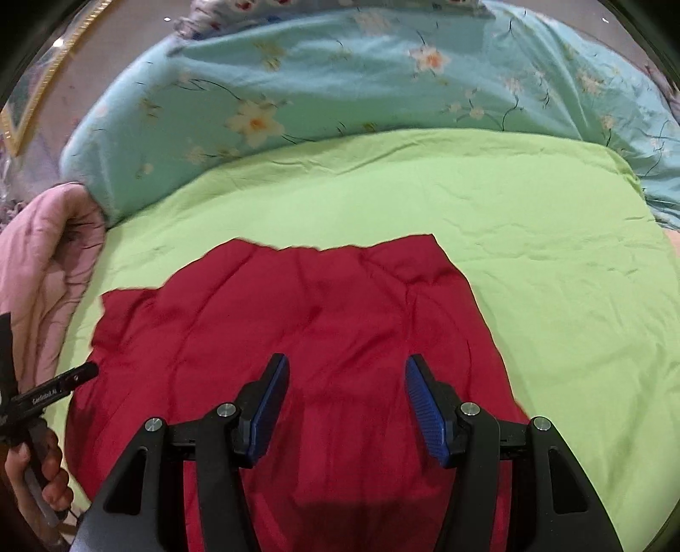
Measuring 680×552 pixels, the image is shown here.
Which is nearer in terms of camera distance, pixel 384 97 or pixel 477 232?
pixel 477 232

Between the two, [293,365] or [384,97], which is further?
[384,97]

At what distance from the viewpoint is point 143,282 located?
0.386 meters

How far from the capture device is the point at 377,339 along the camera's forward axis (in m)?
0.146

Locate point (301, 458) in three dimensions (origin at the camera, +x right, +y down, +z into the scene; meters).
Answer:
(-0.020, 0.078, 0.104)

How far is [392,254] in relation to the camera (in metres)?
0.188

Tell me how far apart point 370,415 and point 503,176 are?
0.374 meters

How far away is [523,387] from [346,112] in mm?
453

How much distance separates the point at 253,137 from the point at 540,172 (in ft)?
1.647

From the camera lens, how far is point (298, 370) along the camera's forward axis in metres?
0.138

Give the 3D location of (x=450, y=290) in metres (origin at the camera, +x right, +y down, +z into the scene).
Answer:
(0.072, -0.001, 0.169)

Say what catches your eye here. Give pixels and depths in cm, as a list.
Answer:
- teal floral duvet (340,85): 33.0 cm

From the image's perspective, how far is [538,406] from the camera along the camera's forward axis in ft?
0.490

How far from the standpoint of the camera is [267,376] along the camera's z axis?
0.096m

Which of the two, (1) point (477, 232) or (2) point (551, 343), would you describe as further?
(1) point (477, 232)

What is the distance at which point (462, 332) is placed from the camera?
143 millimetres

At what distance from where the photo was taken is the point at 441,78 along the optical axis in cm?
31.3

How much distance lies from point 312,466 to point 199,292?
14.4 centimetres
